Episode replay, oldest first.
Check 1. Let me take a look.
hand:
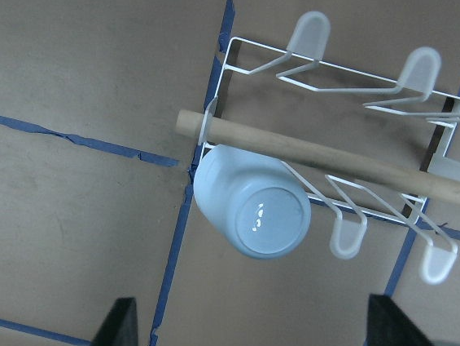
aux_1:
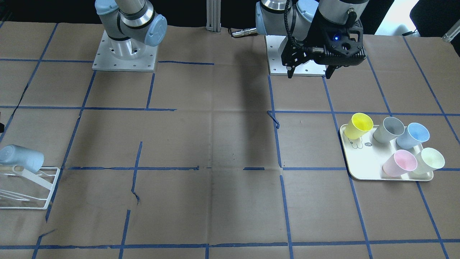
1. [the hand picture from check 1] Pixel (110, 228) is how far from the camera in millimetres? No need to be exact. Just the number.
409
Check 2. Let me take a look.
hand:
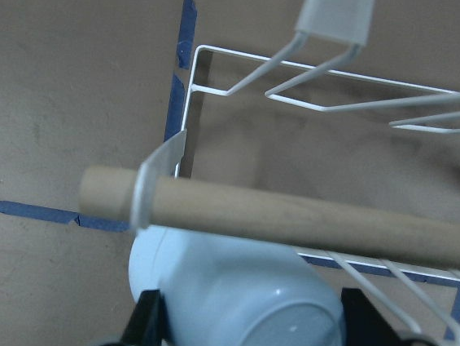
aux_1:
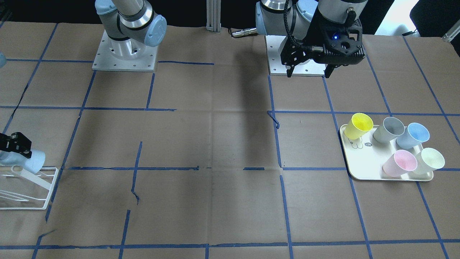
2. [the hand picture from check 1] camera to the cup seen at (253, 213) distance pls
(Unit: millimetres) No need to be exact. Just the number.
231
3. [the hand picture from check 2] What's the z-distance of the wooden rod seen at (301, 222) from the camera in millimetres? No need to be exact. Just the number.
97
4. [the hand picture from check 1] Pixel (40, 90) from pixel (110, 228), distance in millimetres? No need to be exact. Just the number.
159
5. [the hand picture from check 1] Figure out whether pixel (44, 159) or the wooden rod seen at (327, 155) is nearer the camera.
wooden rod seen at (327, 155)
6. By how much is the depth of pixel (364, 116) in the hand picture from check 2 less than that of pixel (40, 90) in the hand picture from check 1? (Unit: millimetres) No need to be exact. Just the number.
110
